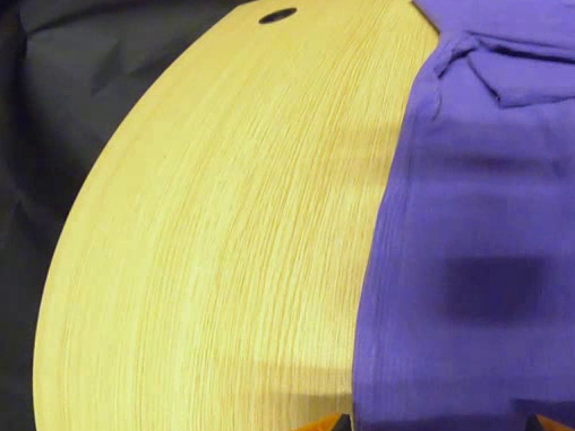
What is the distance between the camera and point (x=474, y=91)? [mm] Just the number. 225
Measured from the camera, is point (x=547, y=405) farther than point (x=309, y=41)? no
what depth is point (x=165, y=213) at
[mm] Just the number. 289
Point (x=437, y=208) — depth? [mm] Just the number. 184
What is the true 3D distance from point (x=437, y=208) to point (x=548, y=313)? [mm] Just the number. 87
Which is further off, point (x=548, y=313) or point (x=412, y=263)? point (x=412, y=263)
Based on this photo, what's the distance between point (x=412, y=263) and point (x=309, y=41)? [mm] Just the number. 313
